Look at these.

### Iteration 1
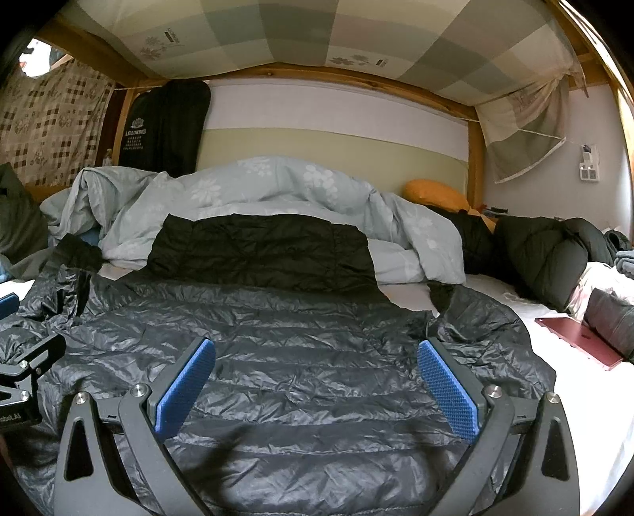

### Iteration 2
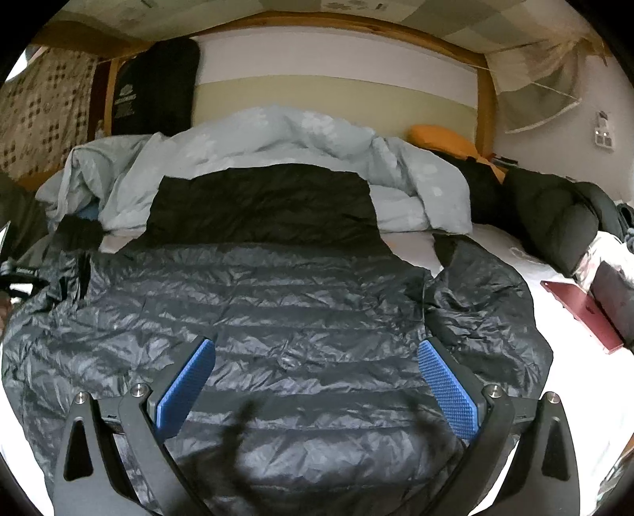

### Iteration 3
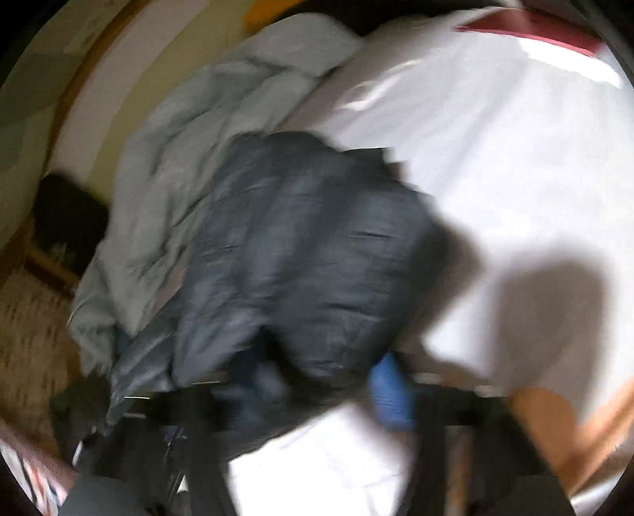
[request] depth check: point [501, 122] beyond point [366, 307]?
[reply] yes
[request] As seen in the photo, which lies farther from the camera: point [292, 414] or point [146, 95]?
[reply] point [146, 95]
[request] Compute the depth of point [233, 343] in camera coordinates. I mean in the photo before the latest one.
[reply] approx. 21.2 centimetres
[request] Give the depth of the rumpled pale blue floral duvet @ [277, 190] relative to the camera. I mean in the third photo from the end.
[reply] approx. 69.7 centimetres
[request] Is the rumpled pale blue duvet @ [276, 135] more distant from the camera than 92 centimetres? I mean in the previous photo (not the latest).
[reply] no
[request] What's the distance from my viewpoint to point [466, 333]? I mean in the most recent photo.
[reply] approx. 9.0 centimetres
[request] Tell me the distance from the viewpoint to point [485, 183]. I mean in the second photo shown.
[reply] approx. 71.5 centimetres
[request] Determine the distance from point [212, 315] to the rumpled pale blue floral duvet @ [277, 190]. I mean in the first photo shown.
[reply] approx. 48.0 centimetres
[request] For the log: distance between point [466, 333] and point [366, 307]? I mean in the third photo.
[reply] approx. 5.1 centimetres
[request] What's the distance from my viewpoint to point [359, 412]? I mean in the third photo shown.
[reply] approx. 10.5 centimetres
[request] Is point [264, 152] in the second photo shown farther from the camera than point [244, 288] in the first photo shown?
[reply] yes
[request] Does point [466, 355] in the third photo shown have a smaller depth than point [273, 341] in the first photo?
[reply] yes
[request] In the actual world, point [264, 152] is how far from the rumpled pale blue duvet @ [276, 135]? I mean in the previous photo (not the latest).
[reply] approx. 7.9 centimetres
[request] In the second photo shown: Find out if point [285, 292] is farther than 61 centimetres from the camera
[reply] no
